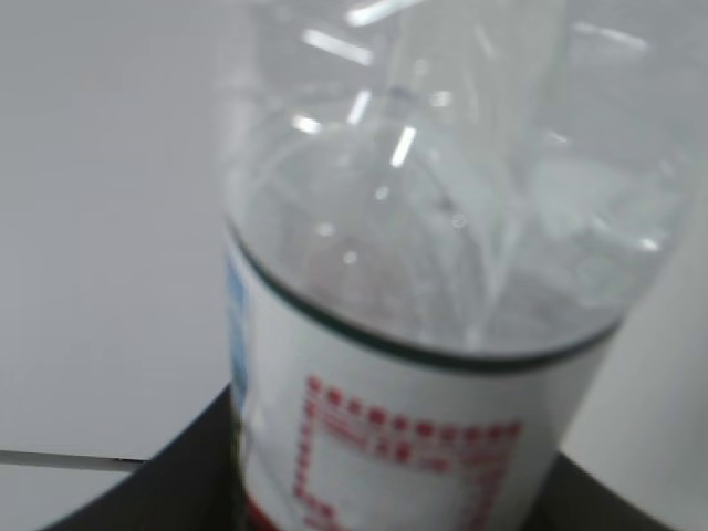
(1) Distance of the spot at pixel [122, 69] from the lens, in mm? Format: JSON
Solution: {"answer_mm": 326}
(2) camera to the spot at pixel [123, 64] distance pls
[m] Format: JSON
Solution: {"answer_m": 0.326}
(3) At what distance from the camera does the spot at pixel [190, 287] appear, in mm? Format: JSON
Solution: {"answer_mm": 317}
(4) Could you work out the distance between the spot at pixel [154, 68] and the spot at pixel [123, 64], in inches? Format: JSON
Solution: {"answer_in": 0.7}
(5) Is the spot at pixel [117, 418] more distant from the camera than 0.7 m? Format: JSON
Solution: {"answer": false}
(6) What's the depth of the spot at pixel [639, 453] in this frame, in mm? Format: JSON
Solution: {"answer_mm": 268}
